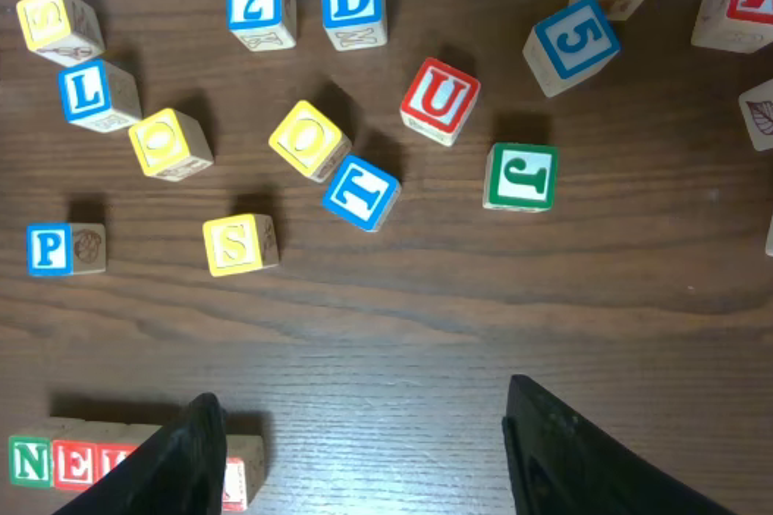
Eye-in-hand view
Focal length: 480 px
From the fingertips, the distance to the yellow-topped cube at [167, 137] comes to 22 centimeters.
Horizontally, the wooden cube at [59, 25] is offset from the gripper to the left.
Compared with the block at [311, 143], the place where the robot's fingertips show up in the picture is lower.
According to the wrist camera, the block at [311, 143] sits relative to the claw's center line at 2 centimeters up.
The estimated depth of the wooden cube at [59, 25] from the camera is 27 centimeters.
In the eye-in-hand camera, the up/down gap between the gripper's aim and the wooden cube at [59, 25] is 8 centimeters up.
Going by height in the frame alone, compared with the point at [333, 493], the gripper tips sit higher.
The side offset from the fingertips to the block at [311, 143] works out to 2 centimeters left.
